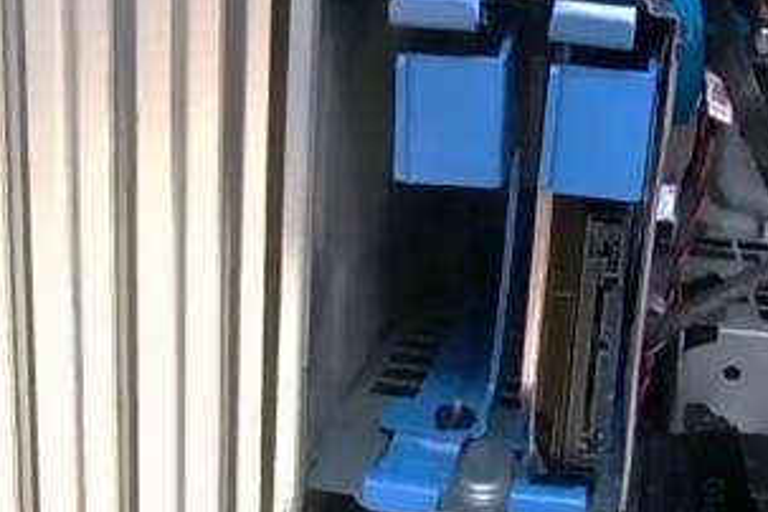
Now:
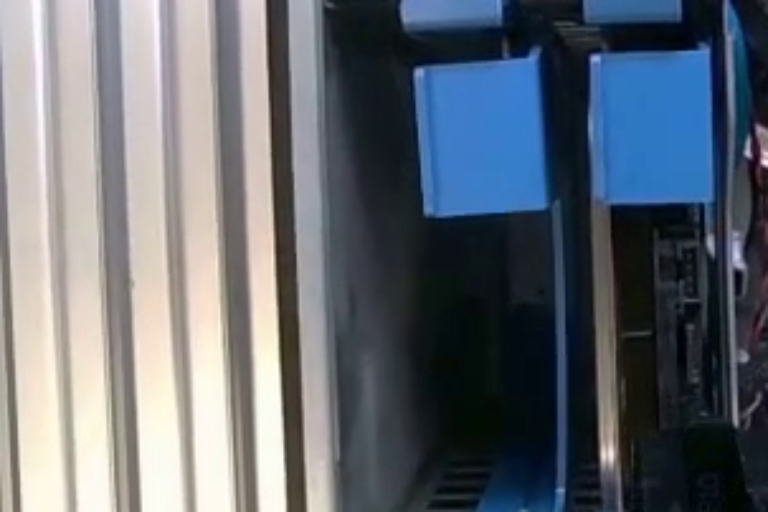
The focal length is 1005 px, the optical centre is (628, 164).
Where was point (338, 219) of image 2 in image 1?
[321, 166]
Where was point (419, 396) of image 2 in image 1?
[383, 282]
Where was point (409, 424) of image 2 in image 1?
[371, 307]
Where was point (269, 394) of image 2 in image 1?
[256, 226]
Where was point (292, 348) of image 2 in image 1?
[274, 279]
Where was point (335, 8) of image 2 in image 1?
out of view
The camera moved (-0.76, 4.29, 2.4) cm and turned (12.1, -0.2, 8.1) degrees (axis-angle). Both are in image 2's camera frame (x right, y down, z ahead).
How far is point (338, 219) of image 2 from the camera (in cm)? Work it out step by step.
In image 1: (321, 166)
Lens distortion: small
With the camera's turn undone = (321, 166) rotated by (-12.1, 0.2, -8.1) degrees = (335, 426)
Shift in y = 426 - 219 = 207 px
Pixels from centre = 426 - 164 = 262 px
Depth = (focal length * move down - pixels from centre * move ahead) / shift = (1005 * 4.29 - 262 * 2.4) / 207 = (4311.45 - 628.8) / 207 = 3682.65 / 207 = 17.8 cm
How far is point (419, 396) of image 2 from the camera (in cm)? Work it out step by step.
In image 1: (383, 282)
Lens distortion: small
With the camera's turn undone = (383, 282) rotated by (-12.1, 0.2, -8.1) degrees = (409, 541)
Shift in y = 541 - 396 = 145 px
Pixels from centre = 541 - 164 = 377 px
Depth = (focal length * move down - pixels from centre * move ahead) / shift = (1005 * 4.29 - 377 * 2.4) / 145 = (4311.45 - 904.8) / 145 = 3406.65 / 145 = 23.5 cm
